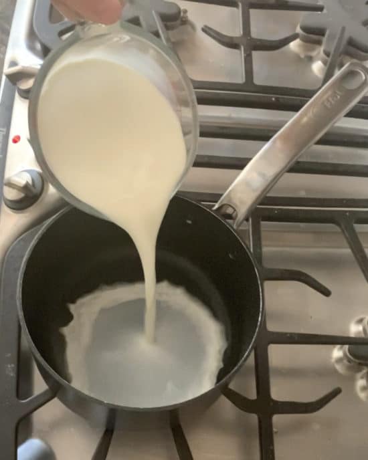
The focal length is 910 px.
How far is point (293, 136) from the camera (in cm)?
69.2
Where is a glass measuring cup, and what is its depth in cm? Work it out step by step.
Position in the image: (134, 59)
Edge pixels: (29, 112), (182, 67)
Apparent size = √((182 − 29)² + (112 − 67)²) = 159 px
True size ≈ 11.3 cm
Distance from the camera = focal length × true size / apparent size = 910 × 11.3 / 159 = 64.7 cm
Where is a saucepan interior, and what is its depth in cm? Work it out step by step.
Position in the image: (117, 261)
Edge pixels: (21, 283), (257, 273)
Apparent size = √((257 − 21)² + (283 − 273)²) = 236 px
True size ≈ 19.3 cm
Distance from the camera = focal length × true size / apparent size = 910 × 19.3 / 236 = 74.4 cm
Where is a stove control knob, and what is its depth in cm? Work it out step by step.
Position in the image: (23, 189)
Edge pixels: (7, 205), (39, 173)
Apparent size = √((39 − 7)² + (205 − 173)²) = 45 px
True size ≈ 3.6 cm
Distance from the camera = focal length × true size / apparent size = 910 × 3.6 / 45 = 72.8 cm
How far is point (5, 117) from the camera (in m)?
0.751
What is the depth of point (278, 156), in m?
0.690
